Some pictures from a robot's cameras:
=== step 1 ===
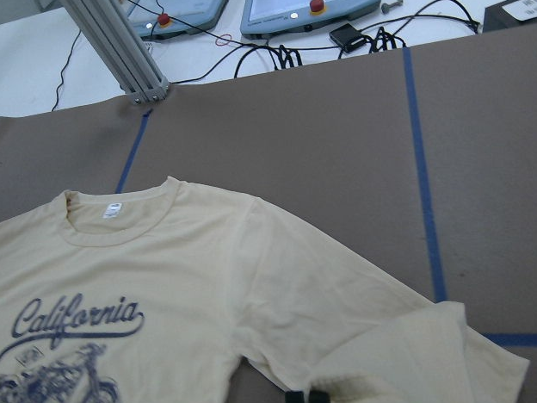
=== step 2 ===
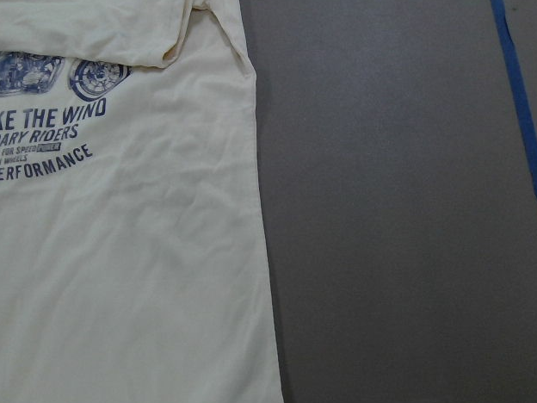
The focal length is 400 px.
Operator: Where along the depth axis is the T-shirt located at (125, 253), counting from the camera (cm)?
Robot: 27.7 centimeters
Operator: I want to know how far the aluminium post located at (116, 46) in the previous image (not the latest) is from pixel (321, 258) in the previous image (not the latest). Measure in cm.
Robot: 42.8 centimeters
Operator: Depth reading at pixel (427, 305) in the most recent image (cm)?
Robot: 25.2 centimeters
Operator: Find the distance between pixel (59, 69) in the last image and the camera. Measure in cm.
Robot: 32.9 centimeters
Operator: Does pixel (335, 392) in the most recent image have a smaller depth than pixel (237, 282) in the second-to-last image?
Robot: yes
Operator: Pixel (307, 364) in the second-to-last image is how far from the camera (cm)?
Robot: 35.4 centimeters
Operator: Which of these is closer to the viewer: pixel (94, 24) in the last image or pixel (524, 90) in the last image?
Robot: pixel (524, 90) in the last image
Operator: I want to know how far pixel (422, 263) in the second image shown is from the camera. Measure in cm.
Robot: 26.0 centimeters
